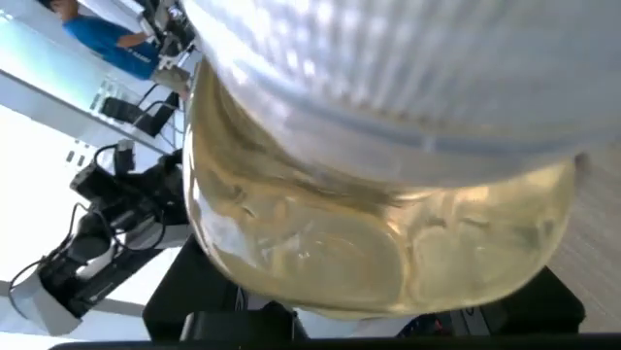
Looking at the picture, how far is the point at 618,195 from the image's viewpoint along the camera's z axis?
33.1cm

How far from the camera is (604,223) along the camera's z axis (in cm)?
33.1

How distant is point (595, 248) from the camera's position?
0.328 m

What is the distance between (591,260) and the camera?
32.7 cm

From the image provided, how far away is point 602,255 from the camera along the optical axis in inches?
12.64

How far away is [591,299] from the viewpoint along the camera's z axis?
0.313 m
